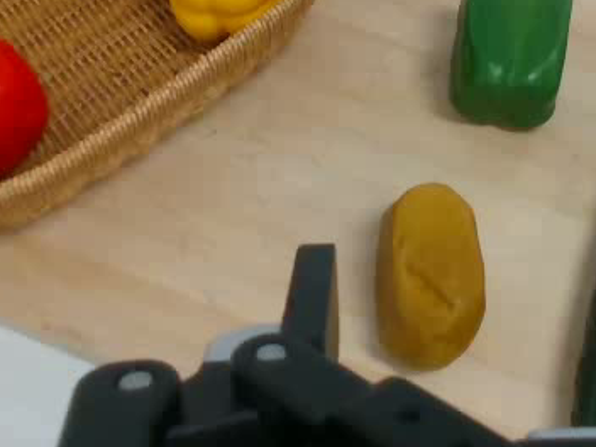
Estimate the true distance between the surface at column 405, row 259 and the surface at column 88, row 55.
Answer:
approx. 24.0 cm
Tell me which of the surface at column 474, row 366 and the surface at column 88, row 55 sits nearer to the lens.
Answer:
the surface at column 474, row 366
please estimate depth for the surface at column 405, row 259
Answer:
approx. 48.8 cm
